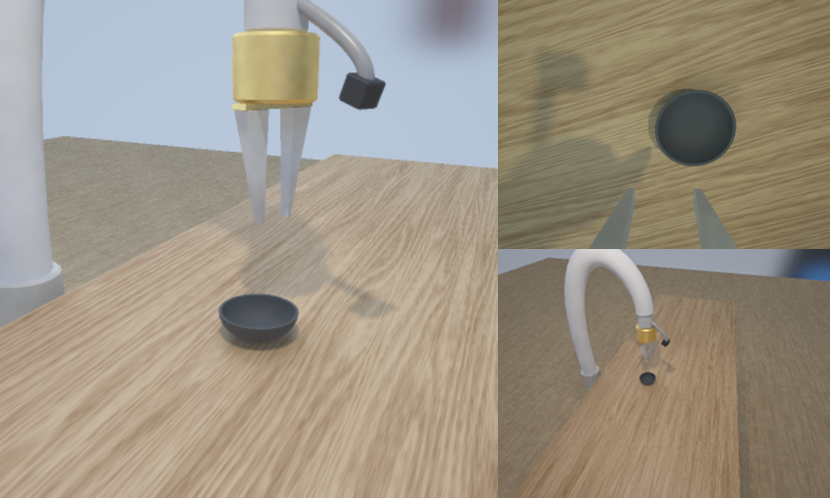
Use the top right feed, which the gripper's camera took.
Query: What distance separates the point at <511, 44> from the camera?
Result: 21 cm.
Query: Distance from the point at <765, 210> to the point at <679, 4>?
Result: 26 cm.
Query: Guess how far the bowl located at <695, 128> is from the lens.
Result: 24 cm.
